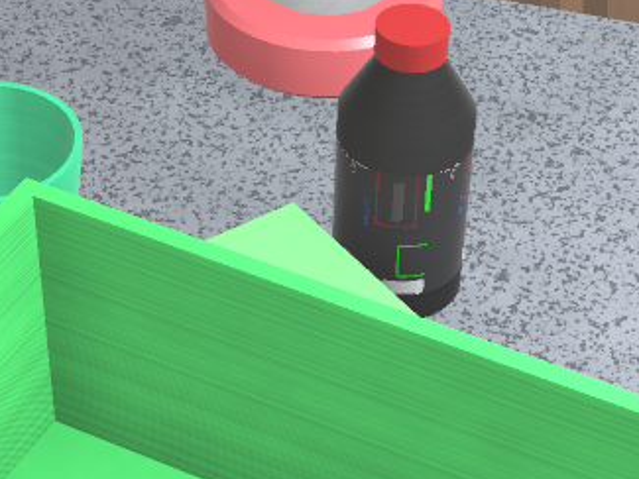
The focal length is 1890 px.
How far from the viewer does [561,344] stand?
0.808m

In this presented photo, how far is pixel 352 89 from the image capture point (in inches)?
30.29

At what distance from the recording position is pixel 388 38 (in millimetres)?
743

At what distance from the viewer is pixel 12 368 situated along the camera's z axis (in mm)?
716

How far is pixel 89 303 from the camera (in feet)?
2.325

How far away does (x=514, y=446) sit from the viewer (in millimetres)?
647
